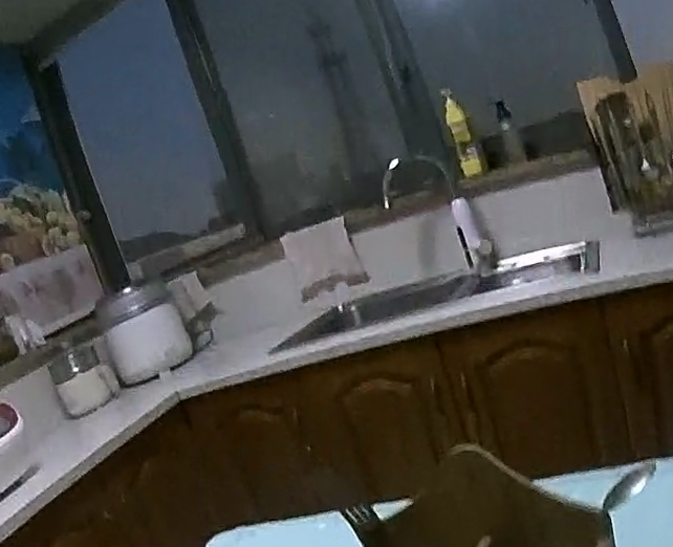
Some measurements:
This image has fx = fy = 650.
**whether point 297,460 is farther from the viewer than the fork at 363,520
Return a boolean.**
true

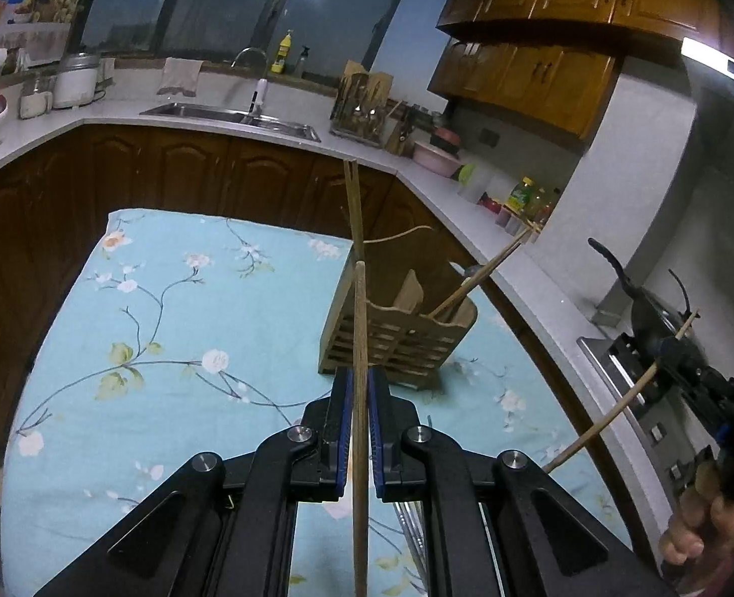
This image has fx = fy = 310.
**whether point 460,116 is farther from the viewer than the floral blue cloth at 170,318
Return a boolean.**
true

